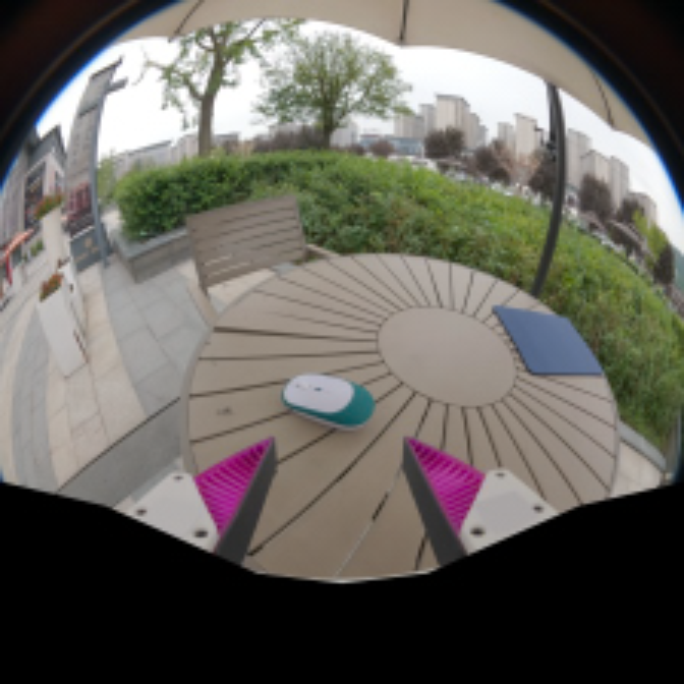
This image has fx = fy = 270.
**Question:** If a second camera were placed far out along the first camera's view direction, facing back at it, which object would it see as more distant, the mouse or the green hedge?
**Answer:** the mouse

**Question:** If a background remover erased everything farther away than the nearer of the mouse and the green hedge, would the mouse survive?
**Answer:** yes

